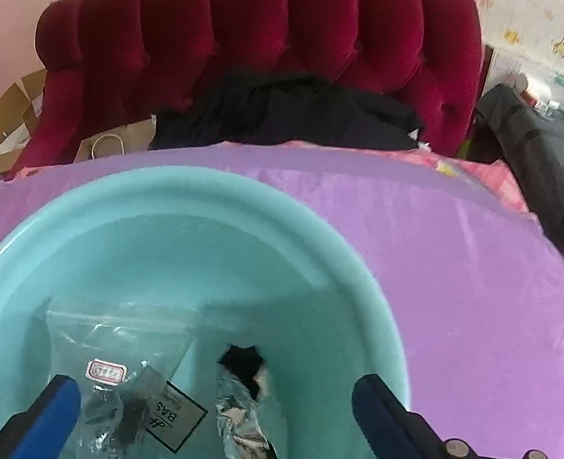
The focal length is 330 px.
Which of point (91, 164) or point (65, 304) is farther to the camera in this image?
point (91, 164)

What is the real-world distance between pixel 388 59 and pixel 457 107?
0.248m

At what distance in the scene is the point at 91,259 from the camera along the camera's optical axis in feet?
0.677

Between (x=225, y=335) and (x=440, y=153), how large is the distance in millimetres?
897

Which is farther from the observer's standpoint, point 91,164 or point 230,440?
point 91,164

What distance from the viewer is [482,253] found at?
267 millimetres

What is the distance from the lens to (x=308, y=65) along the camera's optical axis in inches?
30.58

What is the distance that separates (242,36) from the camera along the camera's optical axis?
0.732m

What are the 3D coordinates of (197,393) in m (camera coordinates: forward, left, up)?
(0.202, 0.055, -0.111)

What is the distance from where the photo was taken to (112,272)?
0.217 metres

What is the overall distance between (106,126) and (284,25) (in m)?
0.562

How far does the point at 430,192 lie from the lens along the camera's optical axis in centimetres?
30.9

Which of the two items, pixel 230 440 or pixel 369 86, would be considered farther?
pixel 369 86

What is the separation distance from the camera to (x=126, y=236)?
0.687 feet

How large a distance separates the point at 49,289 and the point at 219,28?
2.498 feet

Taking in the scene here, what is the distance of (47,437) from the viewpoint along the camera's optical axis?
0.207 feet

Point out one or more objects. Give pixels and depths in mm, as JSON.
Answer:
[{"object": "shiny purple cover", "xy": [468, 294], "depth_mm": 245}, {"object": "red headboard", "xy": [257, 12], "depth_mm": 696}]

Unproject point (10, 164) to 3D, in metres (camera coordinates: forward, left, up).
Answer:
(0.700, 0.742, 0.220)
